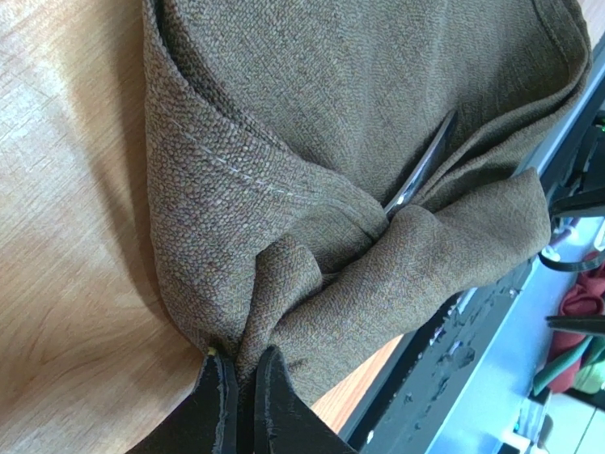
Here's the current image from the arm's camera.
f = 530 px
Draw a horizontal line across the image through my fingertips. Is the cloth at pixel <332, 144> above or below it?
The cloth at pixel <332, 144> appears above the fingertips in the image.
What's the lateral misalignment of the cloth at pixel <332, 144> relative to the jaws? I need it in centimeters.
Probably 2.5cm to the right.
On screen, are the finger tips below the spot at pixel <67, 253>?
Yes.
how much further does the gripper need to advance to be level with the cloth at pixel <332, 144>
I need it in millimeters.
Roughly 52mm ahead of the tips.
